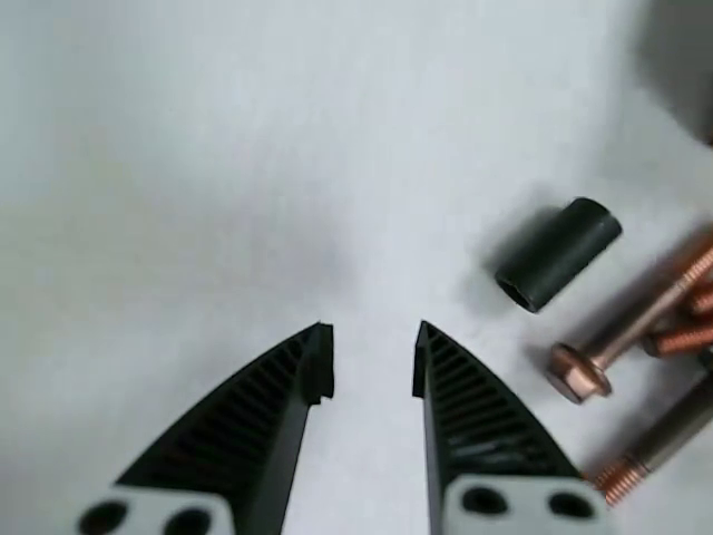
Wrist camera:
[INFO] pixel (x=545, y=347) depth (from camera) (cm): 16
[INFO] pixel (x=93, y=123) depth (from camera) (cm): 17
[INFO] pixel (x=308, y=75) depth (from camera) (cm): 17
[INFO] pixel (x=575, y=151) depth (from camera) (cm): 16
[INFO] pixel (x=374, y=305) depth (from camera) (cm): 16
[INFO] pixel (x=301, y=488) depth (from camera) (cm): 16
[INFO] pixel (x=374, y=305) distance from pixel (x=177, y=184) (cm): 8
